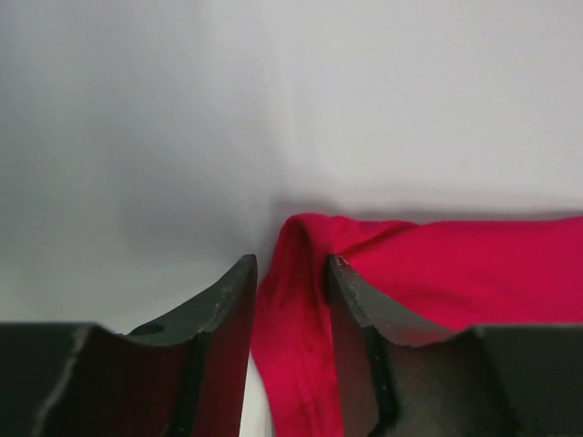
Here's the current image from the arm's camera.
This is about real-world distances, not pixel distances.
<question>Work out how far point 26,45 is from point 515,309.</question>
<answer>Approximately 9.1 inches</answer>
<question>Compare the depth of point 515,309 and point 3,88; which is closer to the camera?</question>
<answer>Point 3,88</answer>
<question>Given point 335,162 and point 26,45, return the one farther from the camera.</question>
<answer>Point 335,162</answer>
<question>depth of point 549,269</question>
<answer>Approximately 7.1 inches</answer>
<question>If I'm looking through this camera, how far away is point 496,249?</question>
<answer>Approximately 6.7 inches</answer>
<question>Is point 499,279 nearer than 5 inches to the camera or not?</question>
<answer>No</answer>
